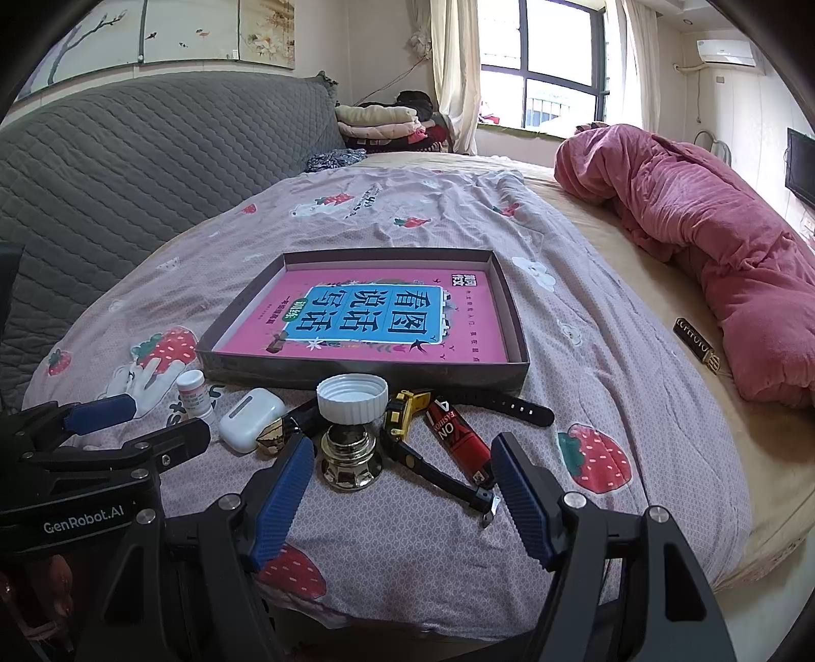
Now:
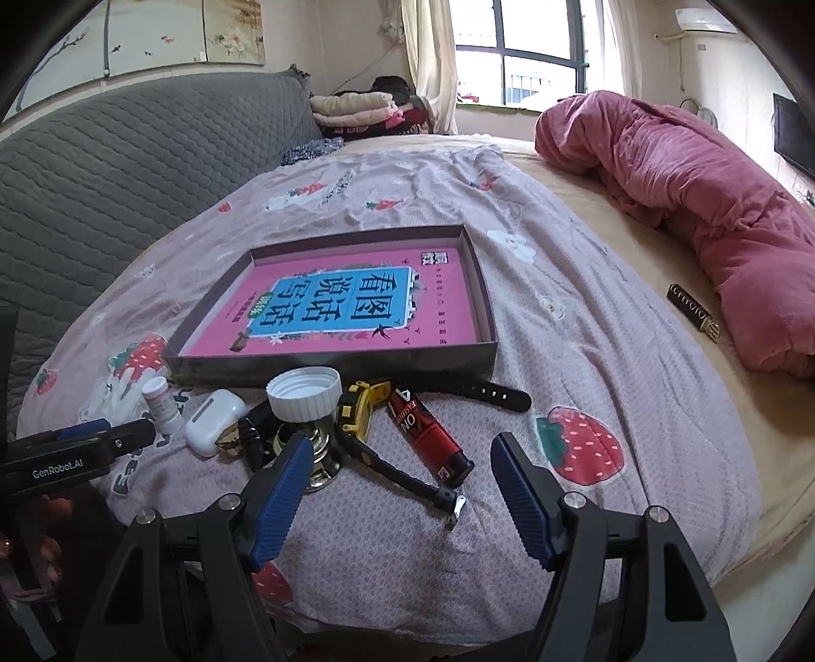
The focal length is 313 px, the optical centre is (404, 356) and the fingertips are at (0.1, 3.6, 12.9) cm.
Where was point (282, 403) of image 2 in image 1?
[333, 405]
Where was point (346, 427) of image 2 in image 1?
[394, 431]
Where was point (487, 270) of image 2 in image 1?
[514, 296]
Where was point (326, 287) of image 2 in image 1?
[362, 299]
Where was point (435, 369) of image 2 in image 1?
[469, 384]
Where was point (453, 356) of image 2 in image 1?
[485, 373]
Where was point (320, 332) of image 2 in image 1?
[359, 341]
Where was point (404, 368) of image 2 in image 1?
[441, 381]
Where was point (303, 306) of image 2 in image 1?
[340, 315]
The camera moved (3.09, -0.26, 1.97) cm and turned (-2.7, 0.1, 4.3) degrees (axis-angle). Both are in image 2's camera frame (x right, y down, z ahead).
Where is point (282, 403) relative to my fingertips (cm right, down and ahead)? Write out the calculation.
Same point in image 1: (333, 405)
Lens distortion: too large to triangulate
Depth by eye ≈ 18.0 cm
Right of the camera ≈ -7.4 cm
Down from the camera ≈ 2.9 cm
Offset = (right, down, depth) - fingertips = (-7.4, 2.9, 18.0) - (0.1, 3.6, 12.9) = (-7.5, -0.7, 5.1) cm
Would the fingertips close on that exact spot? no
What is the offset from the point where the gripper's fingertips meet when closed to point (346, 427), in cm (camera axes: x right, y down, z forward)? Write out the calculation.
Same point in image 1: (394, 431)
Lens distortion: small
Corrected for the turn = (394, 431) rotated by (2.7, -0.1, -4.3) degrees = (399, 416)
Disparity in x = 399 - 346 = 53 px
Pixels from centre = 399 - 404 = -5 px
Depth = (focal length * move right - pixels from centre * move ahead) / disparity = (313 * 3.09 - (-5) * 1.97) / 53 = (967.17 - (-9.85)) / 53 = 977.02 / 53 = 18.4 cm
Right of the camera ≈ -3.5 cm
Down from the camera ≈ 4.3 cm
Offset = (right, down, depth) - fingertips = (-3.5, 4.3, 18.4) - (0.1, 3.6, 12.9) = (-3.6, 0.7, 5.5) cm
Would the fingertips close on that exact spot? no
